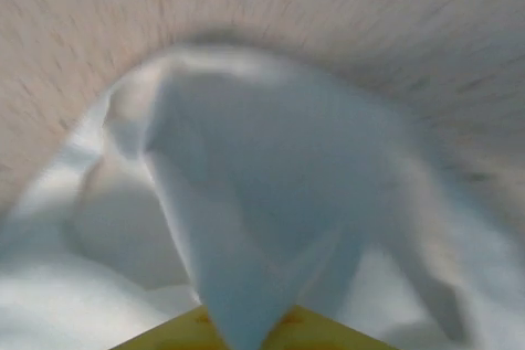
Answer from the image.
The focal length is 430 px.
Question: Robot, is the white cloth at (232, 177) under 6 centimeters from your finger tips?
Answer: No

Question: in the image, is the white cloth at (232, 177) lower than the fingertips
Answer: No

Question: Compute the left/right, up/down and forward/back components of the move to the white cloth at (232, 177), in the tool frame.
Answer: 0.8 centimeters to the left, 2.5 centimeters down, 11.0 centimeters forward

